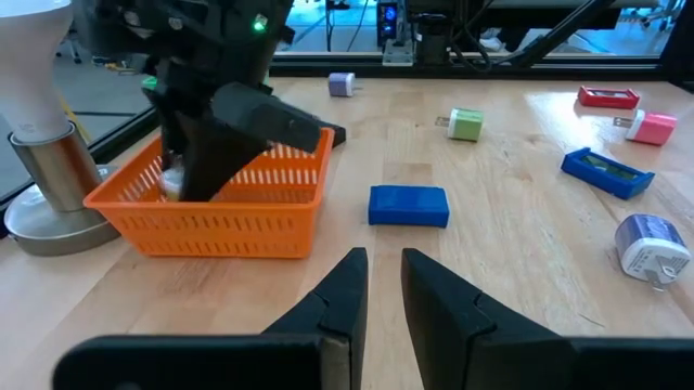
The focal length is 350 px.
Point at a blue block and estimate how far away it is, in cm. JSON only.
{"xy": [409, 206], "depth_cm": 27.5}
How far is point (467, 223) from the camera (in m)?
0.280
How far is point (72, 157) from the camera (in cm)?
25.5
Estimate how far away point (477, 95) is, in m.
0.508
